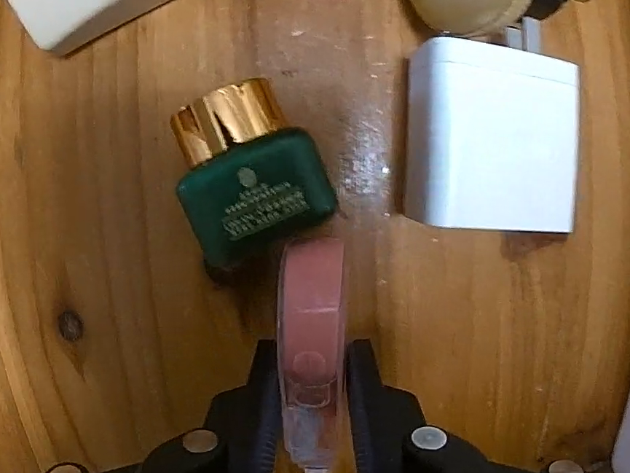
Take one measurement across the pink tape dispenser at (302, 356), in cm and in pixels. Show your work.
Real span ≈ 1.6 cm
Endpoints: (277, 356), (344, 356)
Span in pixels = 344 - 277 = 67 px
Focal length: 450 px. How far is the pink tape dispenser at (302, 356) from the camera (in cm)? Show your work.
Depth = focal length * real span / span in pixels = 450 * 1.6 / 67 = 10.7 cm
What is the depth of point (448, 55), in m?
0.114
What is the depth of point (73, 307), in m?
0.148
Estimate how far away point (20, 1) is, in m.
0.108
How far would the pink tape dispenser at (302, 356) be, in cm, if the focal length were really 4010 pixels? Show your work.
Depth = focal length * real span / span in pixels = 4010 * 1.6 / 67 = 95.8 cm
